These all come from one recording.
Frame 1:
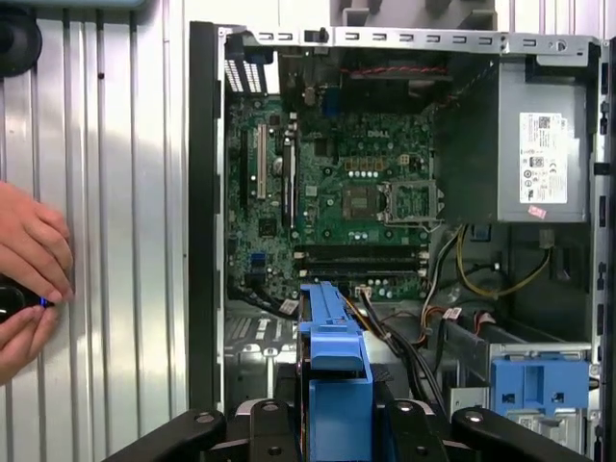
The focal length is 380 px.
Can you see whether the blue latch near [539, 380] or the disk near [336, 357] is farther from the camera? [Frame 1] blue latch
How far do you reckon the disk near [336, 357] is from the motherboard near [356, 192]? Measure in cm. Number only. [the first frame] 35.2
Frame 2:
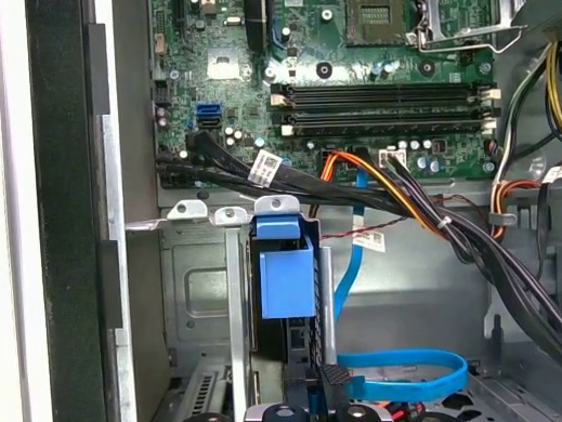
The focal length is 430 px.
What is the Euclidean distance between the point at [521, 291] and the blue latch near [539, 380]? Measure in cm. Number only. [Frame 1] 14.2
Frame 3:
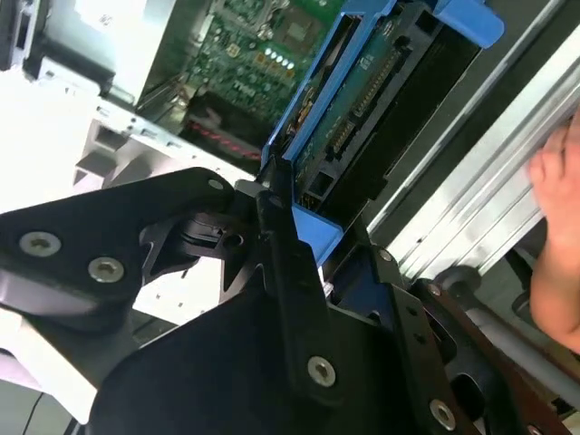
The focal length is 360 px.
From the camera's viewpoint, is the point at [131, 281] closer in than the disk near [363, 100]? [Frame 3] Yes
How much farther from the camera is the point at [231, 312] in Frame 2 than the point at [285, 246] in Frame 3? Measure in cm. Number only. 8.0
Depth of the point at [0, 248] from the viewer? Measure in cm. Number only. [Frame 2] 32.0
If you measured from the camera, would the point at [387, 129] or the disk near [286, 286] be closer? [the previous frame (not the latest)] disk near [286, 286]
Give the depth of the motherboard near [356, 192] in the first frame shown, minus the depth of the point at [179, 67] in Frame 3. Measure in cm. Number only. 6.5
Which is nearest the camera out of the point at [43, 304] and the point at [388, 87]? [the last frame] point at [43, 304]
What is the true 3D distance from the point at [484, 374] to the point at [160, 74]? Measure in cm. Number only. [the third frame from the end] 48.8
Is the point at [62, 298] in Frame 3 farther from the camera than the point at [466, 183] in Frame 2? No
